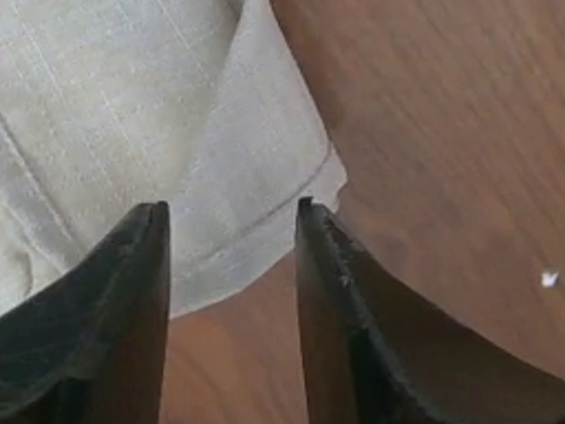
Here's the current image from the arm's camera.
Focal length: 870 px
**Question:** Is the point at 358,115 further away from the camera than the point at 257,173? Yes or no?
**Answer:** Yes

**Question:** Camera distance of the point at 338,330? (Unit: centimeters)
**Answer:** Roughly 9.5 cm

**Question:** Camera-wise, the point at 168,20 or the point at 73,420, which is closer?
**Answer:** The point at 73,420

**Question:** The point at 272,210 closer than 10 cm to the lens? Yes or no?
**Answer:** No

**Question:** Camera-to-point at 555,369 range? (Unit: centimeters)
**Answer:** Roughly 25.9 cm

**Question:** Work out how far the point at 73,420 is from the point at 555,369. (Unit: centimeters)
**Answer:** Roughly 21.6 cm

